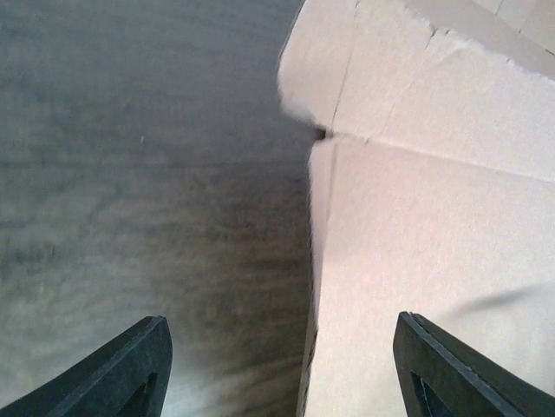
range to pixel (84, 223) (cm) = 19.0
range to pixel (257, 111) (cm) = 25.1
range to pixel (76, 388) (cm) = 5.6
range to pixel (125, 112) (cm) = 20.8
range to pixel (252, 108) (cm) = 24.9
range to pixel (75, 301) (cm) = 18.3
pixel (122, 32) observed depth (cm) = 21.3
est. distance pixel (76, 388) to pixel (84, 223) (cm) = 15.5
